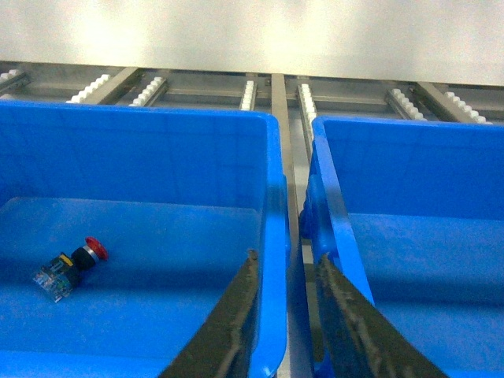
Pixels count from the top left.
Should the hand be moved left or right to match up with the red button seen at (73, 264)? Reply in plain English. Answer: To line up with the red button seen at (73, 264), the gripper must shift left.
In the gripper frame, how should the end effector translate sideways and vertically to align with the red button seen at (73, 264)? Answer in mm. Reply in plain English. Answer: Aligning the claw with the red button seen at (73, 264) in the tool frame takes 230 millimeters to the left and 183 millimeters down.
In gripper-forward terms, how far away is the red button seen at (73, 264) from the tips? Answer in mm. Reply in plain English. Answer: Along the gripper's pointing direction, the red button seen at (73, 264) lies ahead of the fingertips by 204 millimeters.
